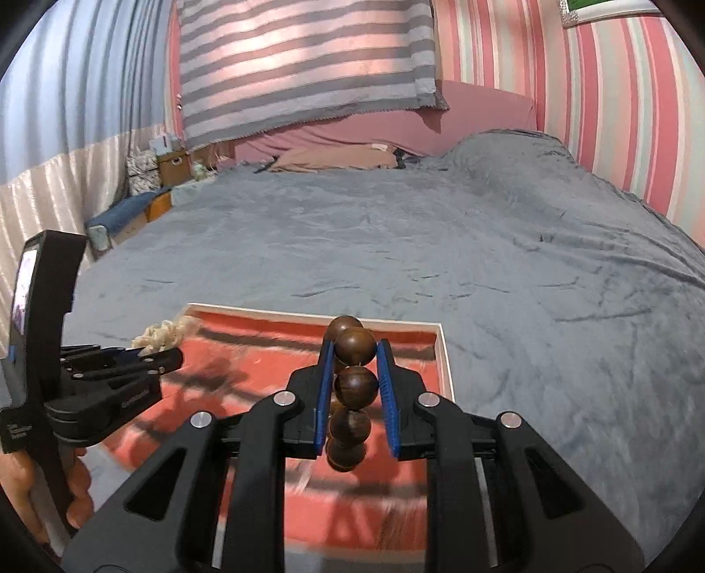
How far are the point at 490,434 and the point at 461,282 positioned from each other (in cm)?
39.1

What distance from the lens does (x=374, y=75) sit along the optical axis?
49.19 inches

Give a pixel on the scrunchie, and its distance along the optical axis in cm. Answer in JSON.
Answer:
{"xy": [165, 333], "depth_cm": 20.1}

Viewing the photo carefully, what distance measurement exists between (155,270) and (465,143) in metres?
1.45

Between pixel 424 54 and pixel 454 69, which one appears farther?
pixel 454 69

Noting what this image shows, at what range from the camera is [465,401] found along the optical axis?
244 mm

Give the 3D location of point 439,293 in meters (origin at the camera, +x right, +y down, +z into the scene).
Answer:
(0.133, 0.019, 0.401)

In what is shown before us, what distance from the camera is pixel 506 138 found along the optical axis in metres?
1.13

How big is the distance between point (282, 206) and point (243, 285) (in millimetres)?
430

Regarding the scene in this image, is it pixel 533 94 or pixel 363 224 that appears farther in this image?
pixel 533 94

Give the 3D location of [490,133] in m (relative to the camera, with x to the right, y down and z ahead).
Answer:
(0.766, -0.813, 1.209)

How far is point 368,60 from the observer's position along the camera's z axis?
3.930 feet

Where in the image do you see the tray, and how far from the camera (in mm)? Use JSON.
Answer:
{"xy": [441, 359], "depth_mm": 268}

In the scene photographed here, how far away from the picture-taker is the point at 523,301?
36.5cm

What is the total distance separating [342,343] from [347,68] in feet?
5.53

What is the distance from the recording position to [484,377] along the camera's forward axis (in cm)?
26.6

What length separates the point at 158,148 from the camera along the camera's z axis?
1.49 meters

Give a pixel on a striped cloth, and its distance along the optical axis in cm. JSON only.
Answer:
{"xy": [304, 57], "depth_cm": 120.5}

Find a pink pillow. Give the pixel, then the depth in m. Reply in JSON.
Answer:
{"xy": [335, 157], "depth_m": 1.369}

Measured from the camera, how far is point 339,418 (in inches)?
3.95

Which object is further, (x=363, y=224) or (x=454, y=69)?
(x=454, y=69)
